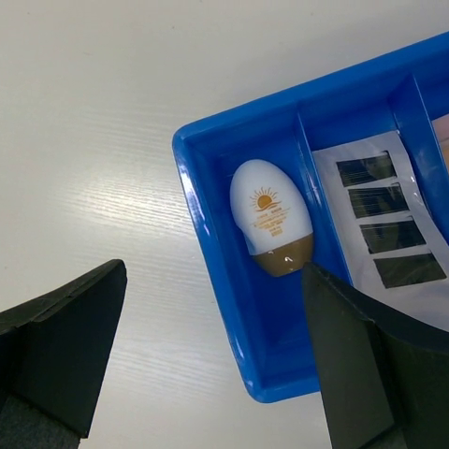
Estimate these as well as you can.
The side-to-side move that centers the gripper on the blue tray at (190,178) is 2.0 cm left.
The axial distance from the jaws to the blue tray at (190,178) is 10.4 cm.
